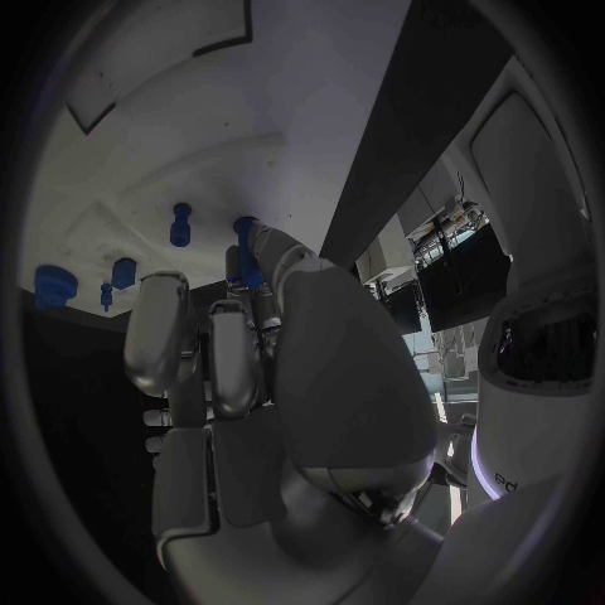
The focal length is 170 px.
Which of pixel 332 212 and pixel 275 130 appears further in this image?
pixel 332 212

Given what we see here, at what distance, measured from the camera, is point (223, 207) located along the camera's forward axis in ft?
0.340

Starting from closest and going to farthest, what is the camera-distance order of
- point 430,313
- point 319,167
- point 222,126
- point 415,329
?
point 222,126, point 319,167, point 430,313, point 415,329

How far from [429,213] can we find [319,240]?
3.009ft

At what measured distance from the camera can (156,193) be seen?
7.1 centimetres

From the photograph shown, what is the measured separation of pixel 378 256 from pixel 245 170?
151.4 centimetres

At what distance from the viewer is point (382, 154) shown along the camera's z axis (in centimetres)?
10.1

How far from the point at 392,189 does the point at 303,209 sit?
94 millimetres

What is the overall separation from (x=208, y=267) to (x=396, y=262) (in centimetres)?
156.9

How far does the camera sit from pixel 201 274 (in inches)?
6.99

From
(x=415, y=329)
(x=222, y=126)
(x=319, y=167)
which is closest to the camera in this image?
(x=222, y=126)

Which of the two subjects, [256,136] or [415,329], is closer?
[256,136]

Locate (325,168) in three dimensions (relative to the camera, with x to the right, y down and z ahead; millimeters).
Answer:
(19, -75, 105)

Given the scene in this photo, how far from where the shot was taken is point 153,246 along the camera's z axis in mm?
106

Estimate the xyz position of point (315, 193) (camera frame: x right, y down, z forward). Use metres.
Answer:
(0.014, -0.069, 0.125)

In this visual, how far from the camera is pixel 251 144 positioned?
0.073 m

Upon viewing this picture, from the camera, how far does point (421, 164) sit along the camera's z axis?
0.110m

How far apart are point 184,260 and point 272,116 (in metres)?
0.131

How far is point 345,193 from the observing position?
13.7cm

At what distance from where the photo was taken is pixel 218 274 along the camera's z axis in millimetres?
193

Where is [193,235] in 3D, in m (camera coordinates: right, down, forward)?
(-0.083, -0.042, 0.116)

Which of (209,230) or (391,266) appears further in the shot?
(391,266)

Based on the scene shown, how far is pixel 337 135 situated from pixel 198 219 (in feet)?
0.337
